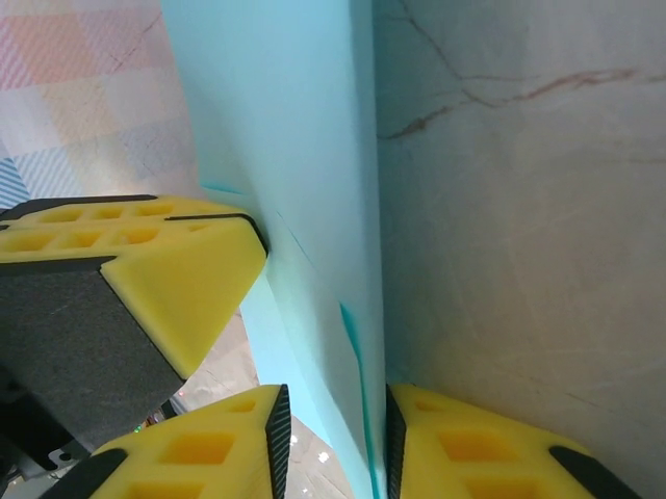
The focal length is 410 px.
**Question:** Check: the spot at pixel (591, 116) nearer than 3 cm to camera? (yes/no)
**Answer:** No

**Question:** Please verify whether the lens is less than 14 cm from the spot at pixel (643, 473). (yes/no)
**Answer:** Yes

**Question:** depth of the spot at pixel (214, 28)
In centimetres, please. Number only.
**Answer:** 9.2

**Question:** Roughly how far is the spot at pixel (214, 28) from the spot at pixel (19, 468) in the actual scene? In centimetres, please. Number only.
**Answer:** 12.4

